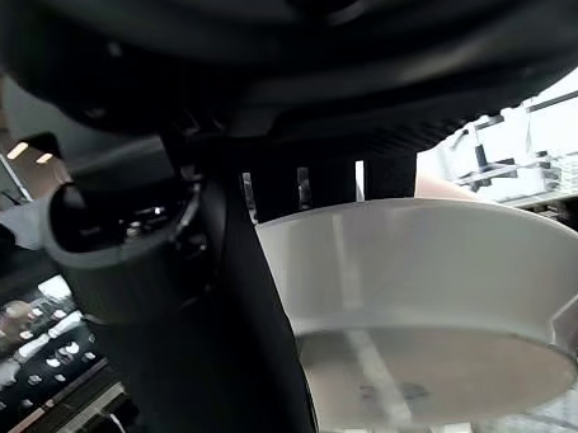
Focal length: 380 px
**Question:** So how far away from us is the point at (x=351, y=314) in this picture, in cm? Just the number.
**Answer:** 8.8

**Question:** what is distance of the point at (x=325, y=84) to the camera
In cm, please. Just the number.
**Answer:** 5.4

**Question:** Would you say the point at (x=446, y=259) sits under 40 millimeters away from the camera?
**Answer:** no

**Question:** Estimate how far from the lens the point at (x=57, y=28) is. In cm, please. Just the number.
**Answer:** 4.6

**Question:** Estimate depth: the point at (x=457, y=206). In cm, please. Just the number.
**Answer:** 9.9

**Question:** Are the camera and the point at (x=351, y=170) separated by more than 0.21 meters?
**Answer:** no

